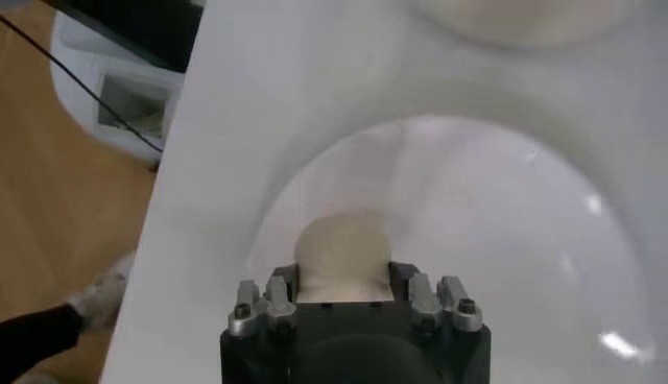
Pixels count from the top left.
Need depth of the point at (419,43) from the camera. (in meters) 0.308 meters
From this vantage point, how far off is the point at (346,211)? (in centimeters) 28.4 centimeters
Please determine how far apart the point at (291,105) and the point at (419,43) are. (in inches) 5.0 inches
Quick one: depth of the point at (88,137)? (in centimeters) 106.3 centimeters
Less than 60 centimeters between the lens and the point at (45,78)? no
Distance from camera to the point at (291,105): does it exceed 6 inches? yes
